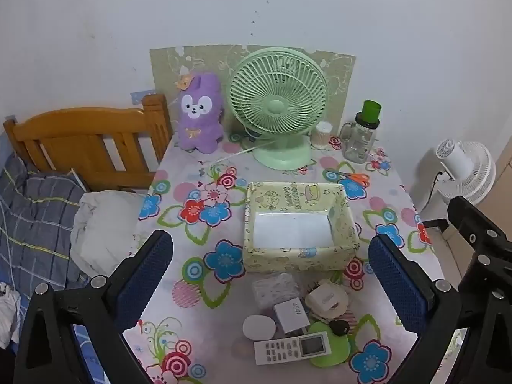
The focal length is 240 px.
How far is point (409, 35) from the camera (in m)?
0.542
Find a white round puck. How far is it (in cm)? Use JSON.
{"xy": [259, 328], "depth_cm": 33.2}
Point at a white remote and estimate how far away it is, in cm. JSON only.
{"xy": [295, 348], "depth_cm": 29.0}
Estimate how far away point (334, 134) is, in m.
0.784
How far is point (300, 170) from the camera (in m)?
0.638
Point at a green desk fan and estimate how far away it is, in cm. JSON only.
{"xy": [278, 87], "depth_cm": 44.0}
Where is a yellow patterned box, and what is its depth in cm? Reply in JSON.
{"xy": [299, 226], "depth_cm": 49.6}
